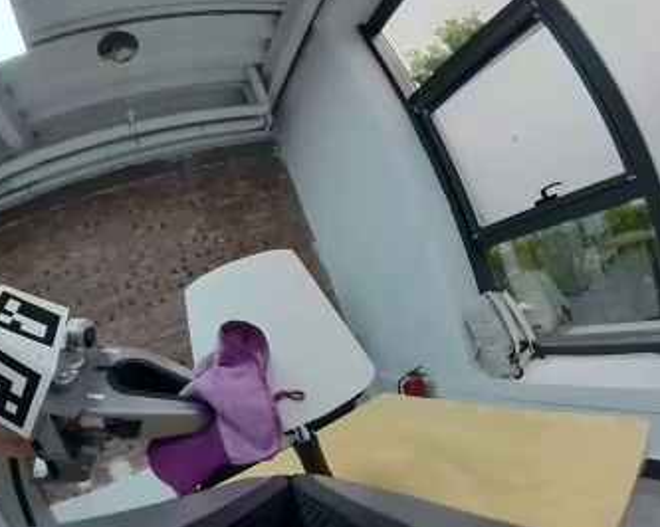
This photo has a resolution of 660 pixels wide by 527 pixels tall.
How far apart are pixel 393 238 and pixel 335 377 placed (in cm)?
155.0

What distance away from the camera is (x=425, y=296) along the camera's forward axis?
162.8 cm

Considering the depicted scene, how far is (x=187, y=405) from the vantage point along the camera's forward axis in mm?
201

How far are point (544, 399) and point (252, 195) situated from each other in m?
2.331

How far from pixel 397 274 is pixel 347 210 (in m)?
0.567

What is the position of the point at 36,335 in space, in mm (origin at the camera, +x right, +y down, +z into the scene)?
(-200, 40, 145)

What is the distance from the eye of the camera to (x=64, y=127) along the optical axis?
1.720 metres

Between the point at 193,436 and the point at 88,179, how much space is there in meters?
2.521

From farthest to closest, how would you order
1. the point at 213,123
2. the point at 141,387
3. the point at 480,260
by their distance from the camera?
the point at 213,123 → the point at 480,260 → the point at 141,387

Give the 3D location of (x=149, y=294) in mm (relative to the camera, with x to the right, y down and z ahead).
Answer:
(-1248, 174, 1856)

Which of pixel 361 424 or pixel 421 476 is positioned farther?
pixel 361 424

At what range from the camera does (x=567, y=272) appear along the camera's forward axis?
52.36 inches

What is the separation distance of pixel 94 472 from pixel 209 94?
2.992 metres

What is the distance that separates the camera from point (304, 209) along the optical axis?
8.328 feet

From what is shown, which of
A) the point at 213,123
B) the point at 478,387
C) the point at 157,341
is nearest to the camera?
the point at 478,387

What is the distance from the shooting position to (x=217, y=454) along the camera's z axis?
0.205 m

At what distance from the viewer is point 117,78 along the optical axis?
5.432ft

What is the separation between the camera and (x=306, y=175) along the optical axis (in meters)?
2.386

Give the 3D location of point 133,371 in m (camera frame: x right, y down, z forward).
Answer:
(-0.177, 0.092, 0.223)

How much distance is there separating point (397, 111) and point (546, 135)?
0.799 meters

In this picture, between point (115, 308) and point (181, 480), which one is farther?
point (115, 308)

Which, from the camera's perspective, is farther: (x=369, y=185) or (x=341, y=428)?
(x=369, y=185)

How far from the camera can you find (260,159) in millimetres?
2536
